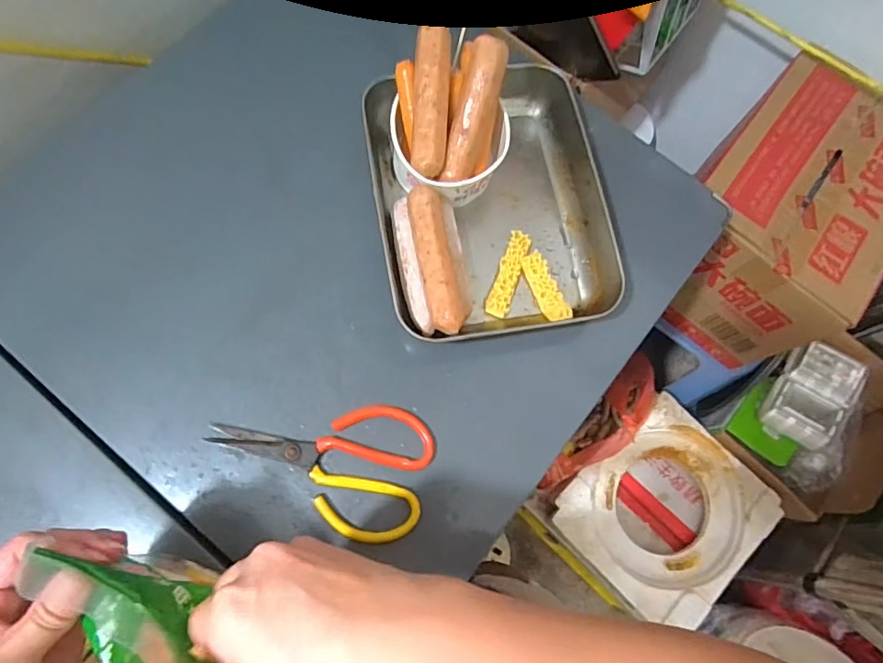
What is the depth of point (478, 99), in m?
0.429
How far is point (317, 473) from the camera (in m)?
0.415
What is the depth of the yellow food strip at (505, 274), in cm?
48.0
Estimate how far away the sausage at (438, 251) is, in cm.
43.4
